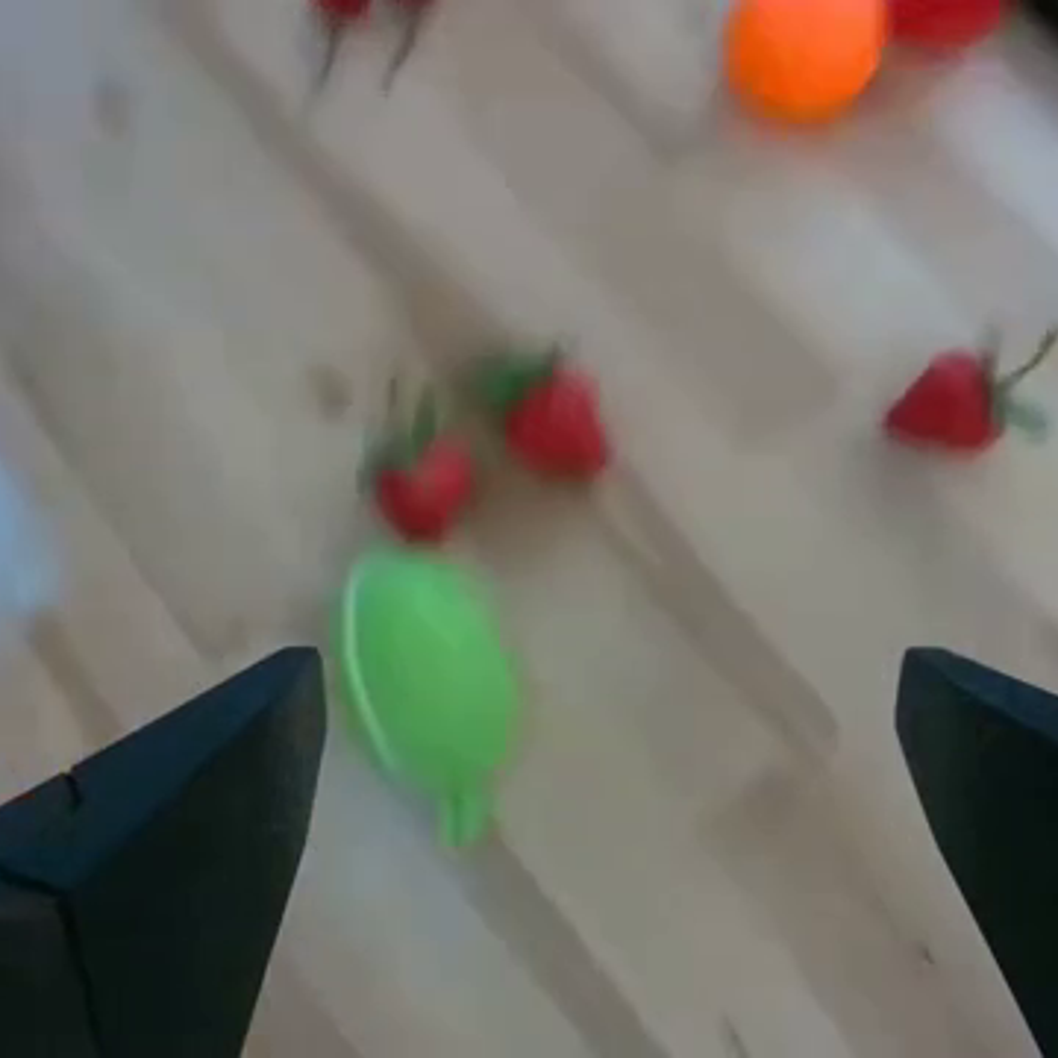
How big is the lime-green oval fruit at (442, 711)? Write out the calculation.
Actual span: about 8.5 cm
Edges: (376, 550), (487, 819)
Span in pixels = sqrt((487 - 376)^2 + (819 - 550)^2) = 291 px
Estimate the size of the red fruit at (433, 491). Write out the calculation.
Actual span: about 3.1 cm
Edges: (385, 519), (475, 469)
Span in pixels = sqrt((475 - 385)^2 + (519 - 469)^2) = 103 px
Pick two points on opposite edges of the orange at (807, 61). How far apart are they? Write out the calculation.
Actual span: about 4.9 cm
Edges: (727, 61), (880, 61)
Span in pixels = 880 - 727 = 153 px
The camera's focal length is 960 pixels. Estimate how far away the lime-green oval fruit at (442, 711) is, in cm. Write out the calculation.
Distance from the camera = focal length * actual span / span in pixels = 960 * 8.5 / 291 = 28.0 cm
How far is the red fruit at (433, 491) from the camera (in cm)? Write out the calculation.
Distance from the camera = focal length * actual span / span in pixels = 960 * 3.1 / 103 = 28.9 cm
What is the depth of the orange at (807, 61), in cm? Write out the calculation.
Distance from the camera = focal length * actual span / span in pixels = 960 * 4.9 / 153 = 30.7 cm
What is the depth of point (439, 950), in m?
0.282
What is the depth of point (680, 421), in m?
0.313
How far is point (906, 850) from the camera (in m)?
0.281
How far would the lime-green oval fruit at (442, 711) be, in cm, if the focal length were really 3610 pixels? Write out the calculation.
Distance from the camera = focal length * actual span / span in pixels = 3610 * 8.5 / 291 = 105.4 cm
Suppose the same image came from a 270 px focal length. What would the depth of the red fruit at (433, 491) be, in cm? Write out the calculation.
Distance from the camera = focal length * actual span / span in pixels = 270 * 3.1 / 103 = 8.1 cm
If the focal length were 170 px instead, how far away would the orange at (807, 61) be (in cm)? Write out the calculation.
Distance from the camera = focal length * actual span / span in pixels = 170 * 4.9 / 153 = 5.4 cm
